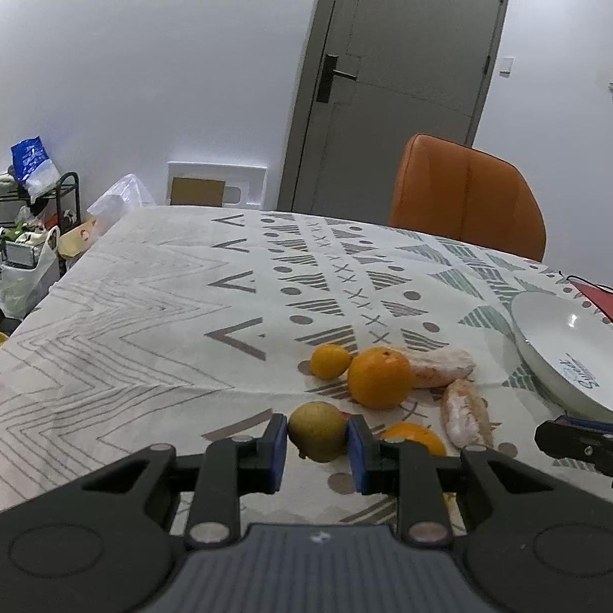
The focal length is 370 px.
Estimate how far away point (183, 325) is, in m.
0.264
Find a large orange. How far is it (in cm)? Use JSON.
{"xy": [380, 374], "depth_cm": 22.9}
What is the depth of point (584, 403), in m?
0.242
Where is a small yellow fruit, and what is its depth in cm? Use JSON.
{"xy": [330, 360], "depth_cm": 24.9}
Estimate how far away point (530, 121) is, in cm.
117.1
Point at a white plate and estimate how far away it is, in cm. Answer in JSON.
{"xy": [584, 360], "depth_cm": 34.5}
